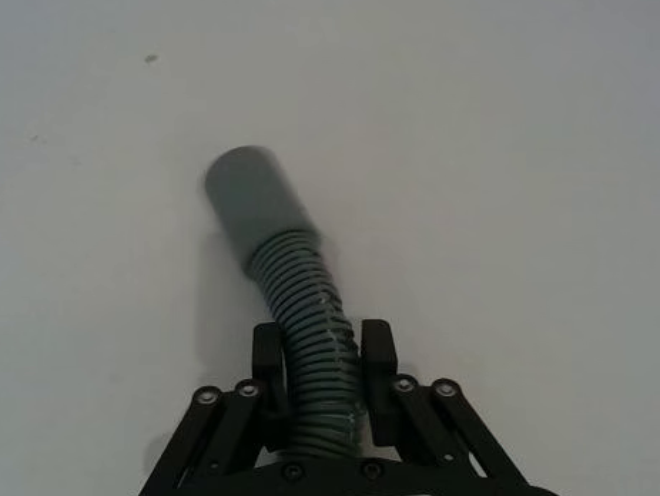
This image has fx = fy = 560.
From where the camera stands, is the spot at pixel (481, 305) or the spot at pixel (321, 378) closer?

The spot at pixel (321, 378)

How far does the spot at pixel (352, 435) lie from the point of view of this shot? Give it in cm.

15.4 centimetres

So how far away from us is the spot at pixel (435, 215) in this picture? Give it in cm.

20.8 centimetres

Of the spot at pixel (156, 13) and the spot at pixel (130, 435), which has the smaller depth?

The spot at pixel (130, 435)

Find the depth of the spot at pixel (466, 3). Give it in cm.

26.6 centimetres

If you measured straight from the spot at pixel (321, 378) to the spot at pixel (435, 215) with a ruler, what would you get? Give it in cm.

8.0 centimetres

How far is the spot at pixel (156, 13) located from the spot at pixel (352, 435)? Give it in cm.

20.8 centimetres

